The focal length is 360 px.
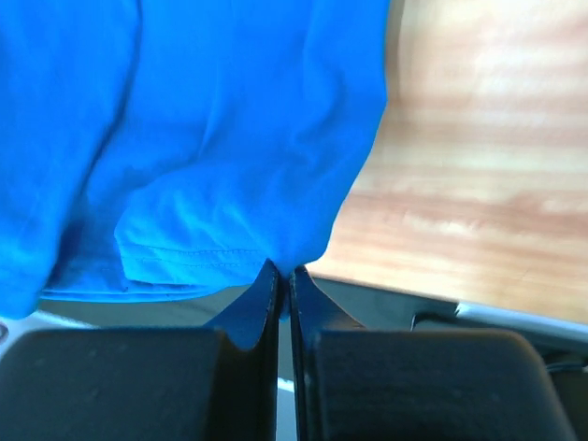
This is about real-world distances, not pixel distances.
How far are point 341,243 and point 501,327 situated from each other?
11.8cm

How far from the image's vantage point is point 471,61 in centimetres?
17.6

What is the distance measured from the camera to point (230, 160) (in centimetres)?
19.9

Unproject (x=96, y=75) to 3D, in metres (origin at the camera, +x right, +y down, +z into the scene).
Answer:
(-0.115, -0.085, 0.207)

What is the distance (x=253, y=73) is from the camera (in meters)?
0.194

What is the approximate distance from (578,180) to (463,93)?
74mm

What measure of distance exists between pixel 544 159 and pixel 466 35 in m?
0.074

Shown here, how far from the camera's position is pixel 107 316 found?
364mm

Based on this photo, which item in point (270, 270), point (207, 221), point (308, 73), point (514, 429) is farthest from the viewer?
point (308, 73)

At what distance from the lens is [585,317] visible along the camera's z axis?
216 millimetres

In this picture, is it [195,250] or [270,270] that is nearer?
[270,270]

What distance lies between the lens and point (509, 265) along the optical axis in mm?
217

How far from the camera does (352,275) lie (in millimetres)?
255

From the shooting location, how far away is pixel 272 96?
0.194 metres

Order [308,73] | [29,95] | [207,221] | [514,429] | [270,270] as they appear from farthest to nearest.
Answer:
[29,95]
[308,73]
[207,221]
[270,270]
[514,429]

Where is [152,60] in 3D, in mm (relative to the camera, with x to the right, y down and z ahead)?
(-81, -92, 204)

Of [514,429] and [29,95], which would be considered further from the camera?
[29,95]

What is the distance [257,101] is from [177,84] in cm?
5.0

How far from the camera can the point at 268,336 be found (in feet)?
0.253

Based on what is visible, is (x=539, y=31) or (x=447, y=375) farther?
(x=539, y=31)

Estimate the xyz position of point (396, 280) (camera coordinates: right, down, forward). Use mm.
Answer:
(69, 41, 246)

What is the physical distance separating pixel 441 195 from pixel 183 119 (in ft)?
0.514

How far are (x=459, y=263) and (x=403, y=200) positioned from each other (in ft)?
0.178
